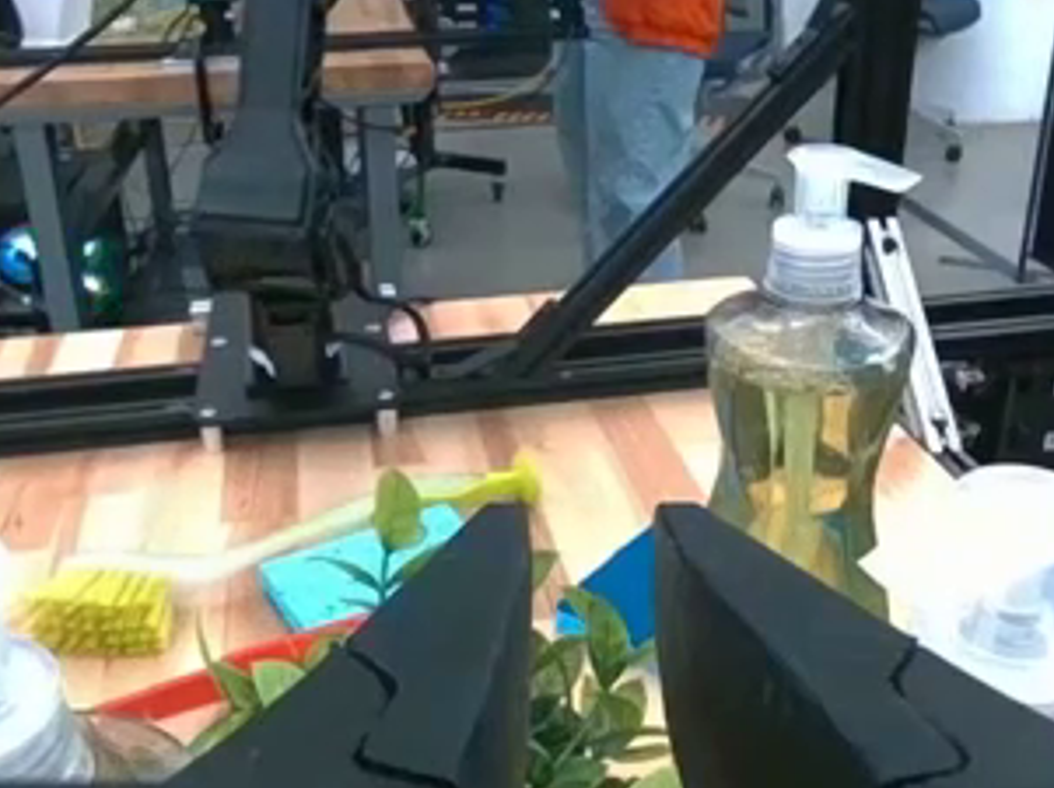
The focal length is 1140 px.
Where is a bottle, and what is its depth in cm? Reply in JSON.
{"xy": [810, 351], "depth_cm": 34.1}
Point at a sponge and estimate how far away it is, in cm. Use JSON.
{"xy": [92, 614], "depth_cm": 52.2}
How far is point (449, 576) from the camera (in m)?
0.09
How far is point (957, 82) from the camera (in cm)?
361.2
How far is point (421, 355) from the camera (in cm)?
73.9
